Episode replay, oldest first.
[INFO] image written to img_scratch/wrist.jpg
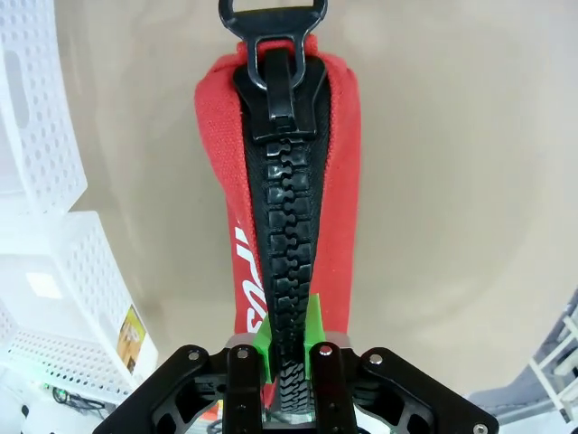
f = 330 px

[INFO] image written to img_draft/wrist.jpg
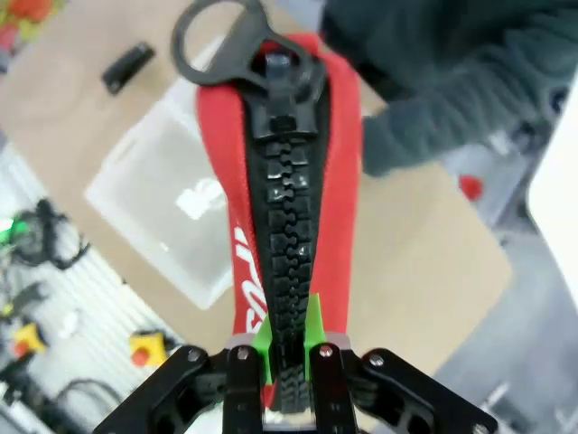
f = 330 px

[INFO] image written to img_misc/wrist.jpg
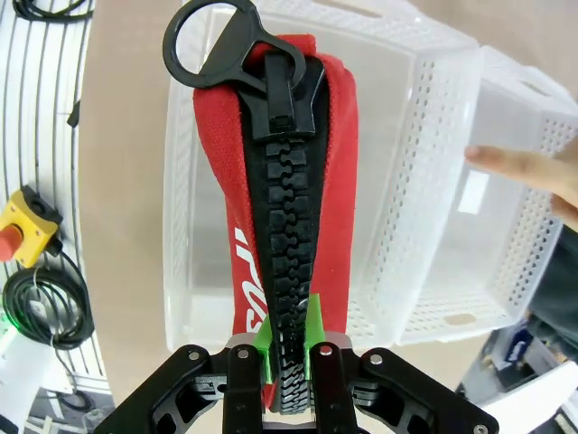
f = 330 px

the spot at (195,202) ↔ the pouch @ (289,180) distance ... 0.197 metres
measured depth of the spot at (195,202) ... 0.279 metres
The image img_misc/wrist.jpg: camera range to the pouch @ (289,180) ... 0.100 metres
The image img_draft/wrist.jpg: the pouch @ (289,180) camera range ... 0.099 metres
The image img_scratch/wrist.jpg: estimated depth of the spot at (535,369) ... 1.617 metres
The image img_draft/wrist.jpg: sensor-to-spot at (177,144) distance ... 0.559 metres
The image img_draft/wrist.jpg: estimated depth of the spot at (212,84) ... 0.102 metres
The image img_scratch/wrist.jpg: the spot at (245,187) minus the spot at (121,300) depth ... -0.168 metres
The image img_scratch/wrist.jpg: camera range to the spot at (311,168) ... 0.100 metres
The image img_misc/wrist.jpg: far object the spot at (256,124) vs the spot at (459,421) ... the spot at (256,124)
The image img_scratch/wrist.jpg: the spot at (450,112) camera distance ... 0.192 metres
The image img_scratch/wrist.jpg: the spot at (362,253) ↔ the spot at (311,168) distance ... 0.167 metres
